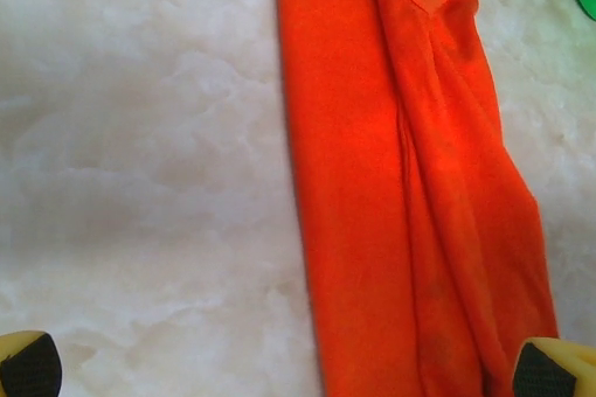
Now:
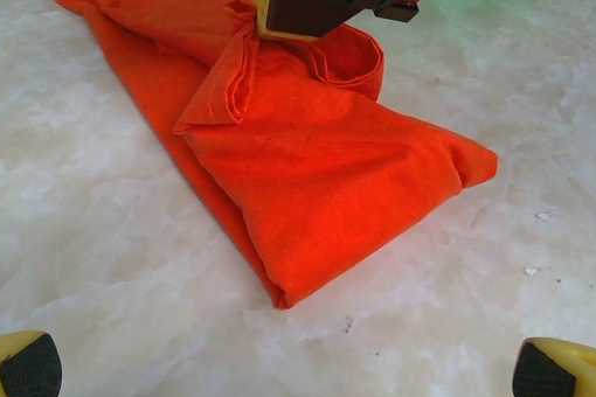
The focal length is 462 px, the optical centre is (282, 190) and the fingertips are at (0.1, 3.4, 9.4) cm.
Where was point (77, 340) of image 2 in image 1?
[98, 230]
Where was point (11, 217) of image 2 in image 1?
[82, 33]
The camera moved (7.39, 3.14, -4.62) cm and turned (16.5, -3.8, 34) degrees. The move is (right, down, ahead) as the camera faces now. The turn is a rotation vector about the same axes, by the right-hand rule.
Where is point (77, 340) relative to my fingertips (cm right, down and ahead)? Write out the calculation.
Match in image 1: (98, 230)
Lens distortion: small
Corrected for the turn = (98, 230) rotated by (-16.5, 3.8, -34) degrees = (213, 460)
Parallax in x = 213 - 77 = 136 px
Pixels from centre = 213 - 282 = -69 px
Depth = (focal length * move right - pixels from centre * move ahead) / parallax = (462 * 7.39 - (-69) * (-4.62)) / 136 = (3414.18 - 318.78) / 136 = 3095.4 / 136 = 22.8 cm
Right of the camera = (x - centre x) * depth / focal length = (77 - 282) * 22.8 / 462 = -10.1 cm
Down from the camera = (y - centre y) * depth / focal length = (340 - 190) * 22.8 / 462 = 7.4 cm
Offset = (right, down, depth) - fingertips = (-10.1, 7.4, 22.8) - (0.1, 3.4, 9.4) = (-10.2, 4.0, 13.4) cm
Would the fingertips close on that exact spot? no
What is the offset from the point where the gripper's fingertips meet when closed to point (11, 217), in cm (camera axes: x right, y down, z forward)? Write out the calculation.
Match in image 1: (82, 33)
Lens distortion: small
Corrected for the turn = (82, 33) rotated by (-16.5, 3.8, -34) degrees = (106, 288)
Parallax in x = 106 - 11 = 95 px
Pixels from centre = 106 - 282 = -176 px
Depth = (focal length * move right - pixels from centre * move ahead) / parallax = (462 * 7.39 - (-176) * (-4.62)) / 95 = (3414.18 - 813.12) / 95 = 2601.06 / 95 = 27.4 cm
Right of the camera ~ -16.3 cm
Down from the camera ~ 1.6 cm
Offset = (right, down, depth) - fingertips = (-16.3, 1.6, 27.4) - (0.1, 3.4, 9.4) = (-16.4, -1.8, 18.0) cm
Would the fingertips close on that exact spot? no
